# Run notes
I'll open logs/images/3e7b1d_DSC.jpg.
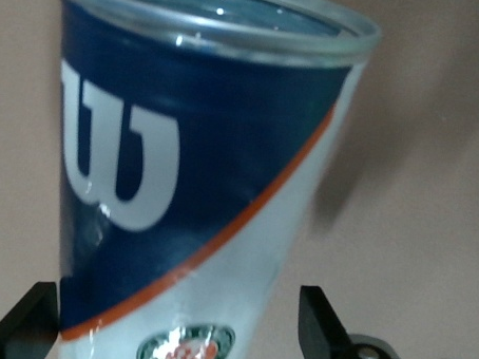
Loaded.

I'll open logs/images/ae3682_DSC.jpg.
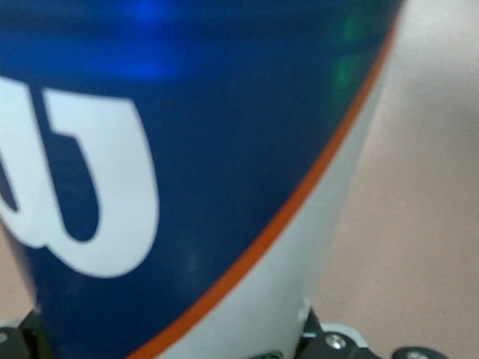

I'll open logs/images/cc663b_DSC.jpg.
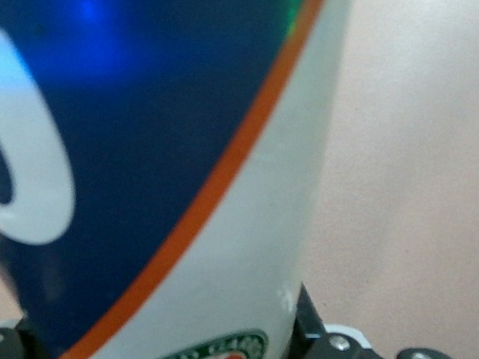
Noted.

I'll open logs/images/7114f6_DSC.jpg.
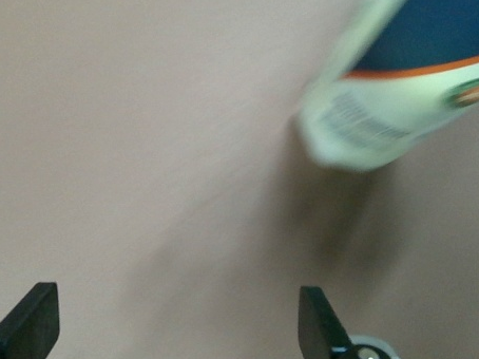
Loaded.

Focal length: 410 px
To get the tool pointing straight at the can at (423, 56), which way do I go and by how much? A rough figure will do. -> 99 millimetres right; 101 millimetres up.
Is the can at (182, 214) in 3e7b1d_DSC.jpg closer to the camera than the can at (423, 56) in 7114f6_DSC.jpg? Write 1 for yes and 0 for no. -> 1
